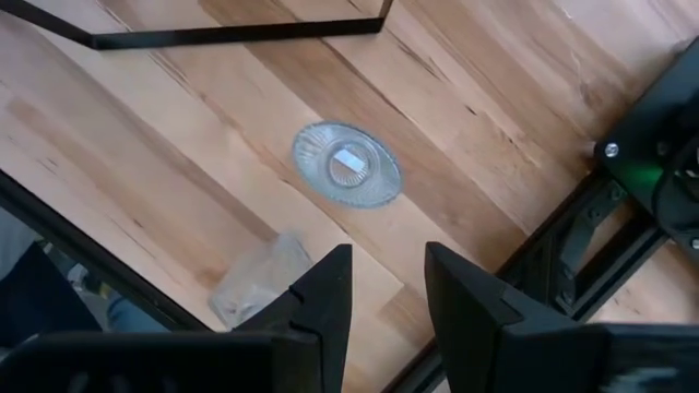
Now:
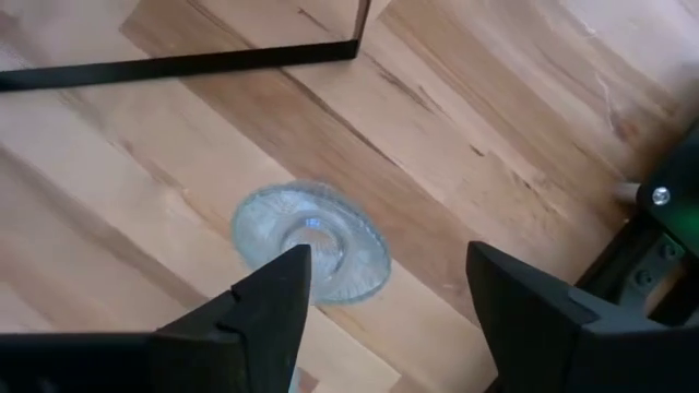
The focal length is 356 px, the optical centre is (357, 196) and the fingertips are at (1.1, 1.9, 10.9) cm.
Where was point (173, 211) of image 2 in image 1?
[235, 147]
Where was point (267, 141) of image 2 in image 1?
[308, 95]
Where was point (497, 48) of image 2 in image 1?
[493, 29]
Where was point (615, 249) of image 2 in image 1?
[576, 194]
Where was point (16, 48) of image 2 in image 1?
[121, 16]
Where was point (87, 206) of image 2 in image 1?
[170, 141]
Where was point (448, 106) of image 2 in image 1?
[451, 74]
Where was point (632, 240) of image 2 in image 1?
[589, 186]
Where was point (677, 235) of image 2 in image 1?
[623, 181]
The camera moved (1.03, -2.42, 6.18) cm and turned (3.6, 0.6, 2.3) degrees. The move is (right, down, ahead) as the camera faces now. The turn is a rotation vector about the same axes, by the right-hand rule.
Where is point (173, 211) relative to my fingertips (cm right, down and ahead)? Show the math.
Match in image 1: (235, 147)
Lens distortion: small
Without the rotation = (235, 147) rotated by (-3.6, -0.6, -2.3) degrees = (230, 174)
Disparity in x = 230 - 173 = 57 px
Pixels from centre = 230 - 357 = -127 px
Depth = (focal length × move right - pixels from centre × move ahead) / disparity = (356 × 1.03 - (-127) × 6.18) / 57 = (366.68 - (-784.86)) / 57 = 1151.54 / 57 = 20.2 cm
Right of the camera = (x - centre x) × depth / focal length = (173 - 357) × 20.2 / 356 = -10.4 cm
Down from the camera = (y - centre y) × depth / focal length = (211 - 196) × 20.2 / 356 = 0.9 cm
From the fingertips = (right, down, depth) - fingertips = (-10.4, 0.9, 20.2) - (1.1, 1.9, 10.9) = (-11.5, -1.0, 9.3) cm
Is that point where the fingertips would close? no
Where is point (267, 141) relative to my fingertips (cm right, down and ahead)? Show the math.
Match in image 1: (308, 95)
Lens distortion: small
Without the rotation = (308, 95) rotated by (-3.6, -0.6, -2.3) degrees = (301, 121)
Disparity in x = 301 - 267 = 34 px
Pixels from centre = 301 - 357 = -56 px
Depth = (focal length × move right - pixels from centre × move ahead) / disparity = (356 × 1.03 - (-56) × 6.18) / 34 = (366.68 - (-346.08)) / 34 = 712.76 / 34 = 21.0 cm
Right of the camera = (x - centre x) × depth / focal length = (267 - 357) × 21.0 / 356 = -5.3 cm
Down from the camera = (y - centre y) × depth / focal length = (141 - 196) × 21.0 / 356 = -3.2 cm
From the fingertips = (right, down, depth) - fingertips = (-5.3, -3.2, 21.0) - (1.1, 1.9, 10.9) = (-6.4, -5.1, 10.1) cm
Is that point where the fingertips would close? no
